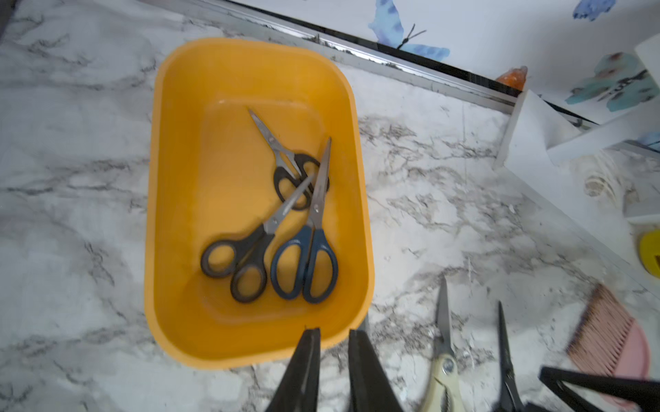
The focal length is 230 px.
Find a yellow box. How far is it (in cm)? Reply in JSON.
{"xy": [211, 168], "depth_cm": 24.0}
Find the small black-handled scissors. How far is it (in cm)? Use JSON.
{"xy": [299, 159], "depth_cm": 26.2}
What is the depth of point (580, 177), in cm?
35.5
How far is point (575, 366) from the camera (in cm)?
30.0
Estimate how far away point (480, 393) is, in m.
0.265
